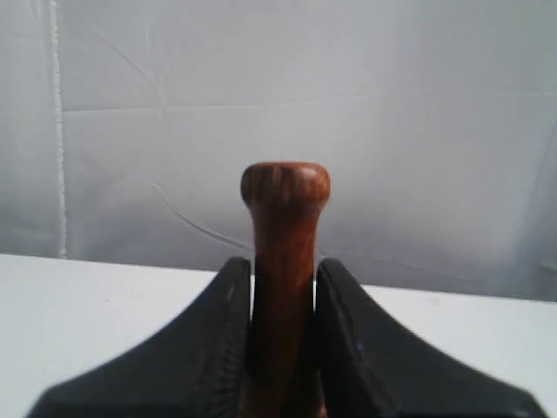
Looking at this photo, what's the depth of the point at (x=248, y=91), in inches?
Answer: ~19.1 inches
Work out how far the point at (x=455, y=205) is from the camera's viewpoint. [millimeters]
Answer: ~540 millimeters
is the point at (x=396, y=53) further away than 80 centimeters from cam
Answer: no
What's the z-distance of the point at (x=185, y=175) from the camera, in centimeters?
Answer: ~51.9 centimeters
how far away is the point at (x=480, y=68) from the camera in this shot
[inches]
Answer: ~19.0 inches
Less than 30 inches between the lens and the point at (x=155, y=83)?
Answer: yes
